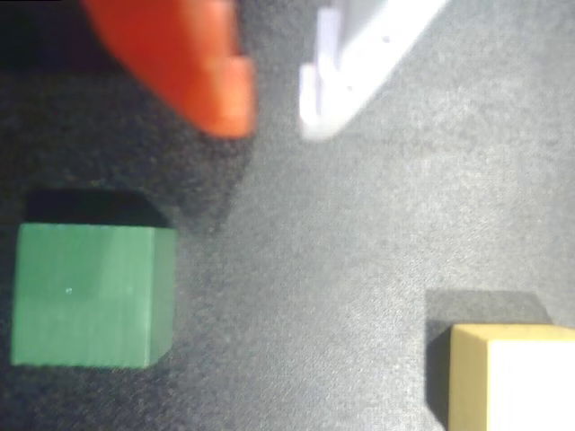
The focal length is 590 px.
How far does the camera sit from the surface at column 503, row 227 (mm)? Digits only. 128
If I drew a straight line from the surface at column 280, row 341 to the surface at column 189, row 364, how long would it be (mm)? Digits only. 20
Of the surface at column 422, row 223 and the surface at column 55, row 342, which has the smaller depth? surface at column 55, row 342
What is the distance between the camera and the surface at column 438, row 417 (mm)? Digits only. 123
